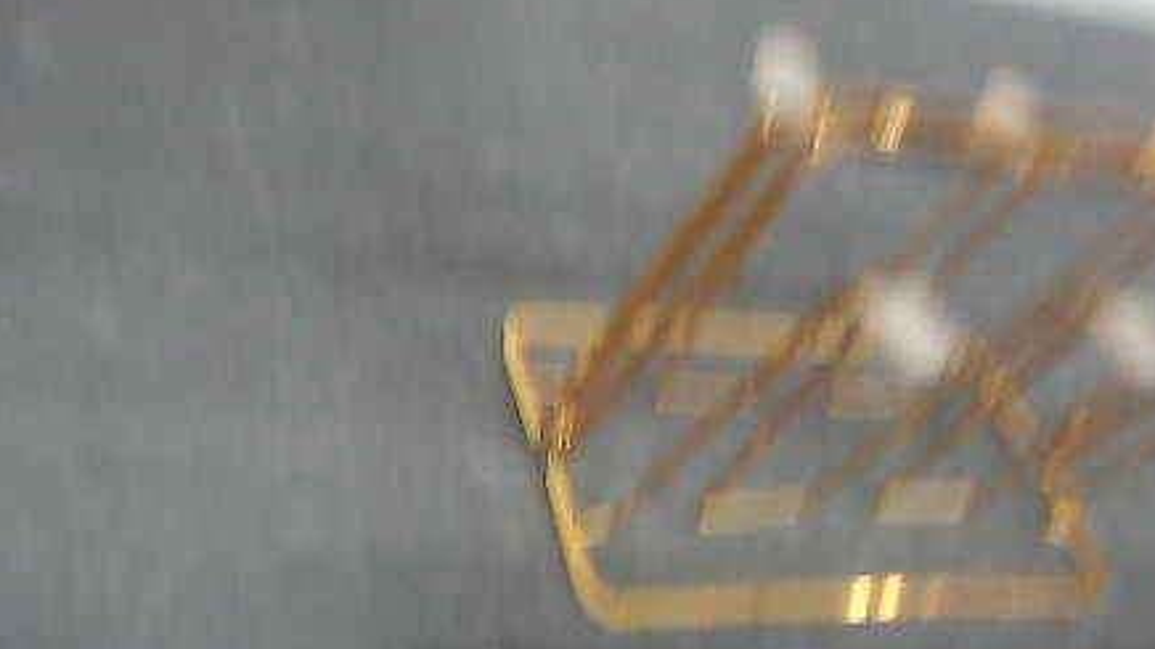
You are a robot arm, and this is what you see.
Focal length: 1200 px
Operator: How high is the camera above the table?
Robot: The camera is at 33.6 cm.
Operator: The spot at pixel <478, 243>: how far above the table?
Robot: It's 0.0 cm up.
